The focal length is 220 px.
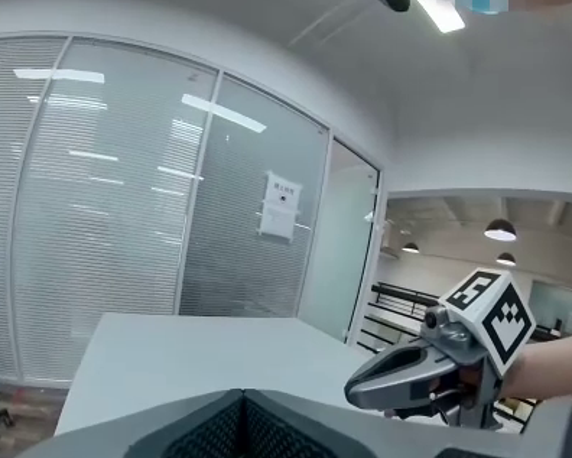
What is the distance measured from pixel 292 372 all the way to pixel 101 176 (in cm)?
140.9

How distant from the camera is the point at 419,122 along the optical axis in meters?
2.632

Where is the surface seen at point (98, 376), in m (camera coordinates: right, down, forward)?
(-0.405, 0.305, 0.292)

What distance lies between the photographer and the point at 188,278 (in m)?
1.300

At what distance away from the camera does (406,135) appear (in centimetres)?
275.5

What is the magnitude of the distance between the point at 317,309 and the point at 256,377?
1.677 meters

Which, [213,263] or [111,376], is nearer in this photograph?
[111,376]

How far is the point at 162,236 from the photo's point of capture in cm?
122.4

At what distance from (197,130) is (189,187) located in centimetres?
39.6

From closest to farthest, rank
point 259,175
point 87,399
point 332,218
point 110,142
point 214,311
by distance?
point 87,399 < point 110,142 < point 214,311 < point 259,175 < point 332,218

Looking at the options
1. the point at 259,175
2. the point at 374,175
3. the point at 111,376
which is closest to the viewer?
the point at 111,376

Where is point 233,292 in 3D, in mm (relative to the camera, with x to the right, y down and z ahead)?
(-378, 455, 1495)

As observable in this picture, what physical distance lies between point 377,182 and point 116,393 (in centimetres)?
296.3

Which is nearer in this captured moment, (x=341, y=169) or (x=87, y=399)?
(x=87, y=399)

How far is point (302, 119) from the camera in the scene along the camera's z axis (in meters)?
1.941

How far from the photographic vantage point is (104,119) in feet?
3.395

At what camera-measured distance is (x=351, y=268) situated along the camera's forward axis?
2.385 meters

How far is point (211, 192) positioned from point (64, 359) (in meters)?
1.489

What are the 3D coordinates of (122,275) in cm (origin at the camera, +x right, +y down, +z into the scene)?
(-97.6, 23.6, 105.8)

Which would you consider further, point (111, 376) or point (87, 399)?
point (111, 376)

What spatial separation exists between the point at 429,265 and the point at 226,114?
3.514m

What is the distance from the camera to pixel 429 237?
337.1 centimetres

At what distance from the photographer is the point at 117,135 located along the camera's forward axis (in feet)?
3.553
